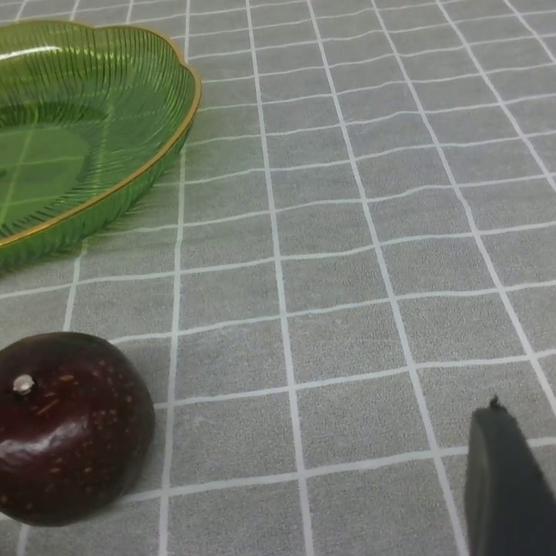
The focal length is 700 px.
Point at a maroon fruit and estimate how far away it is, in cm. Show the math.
Pixel: (57, 424)
Endpoints: (13, 343), (97, 511)
Size in pixels = √((97 - 13)² + (511 - 343)²) = 188 px
Physical size ≈ 6.4 cm
Depth = focal length × physical size / size in pixels = 700 × 6.4 / 188 = 23.8 cm
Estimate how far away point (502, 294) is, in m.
0.311
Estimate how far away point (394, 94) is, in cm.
45.2
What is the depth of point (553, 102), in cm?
42.5
